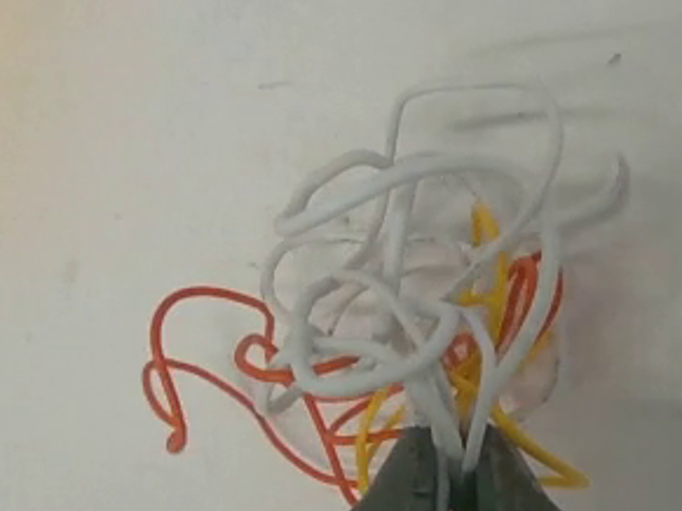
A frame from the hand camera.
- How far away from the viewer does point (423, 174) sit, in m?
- The camera is 0.185 m from point (423, 174).
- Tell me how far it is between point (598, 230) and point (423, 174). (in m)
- About 0.037 m, straight-line.
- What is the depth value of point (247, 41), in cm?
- Approximately 23.5 cm.
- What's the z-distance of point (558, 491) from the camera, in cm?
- About 17.8 cm from the camera.
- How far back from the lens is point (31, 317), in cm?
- Close to 27.7 cm.
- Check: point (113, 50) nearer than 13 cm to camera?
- nope
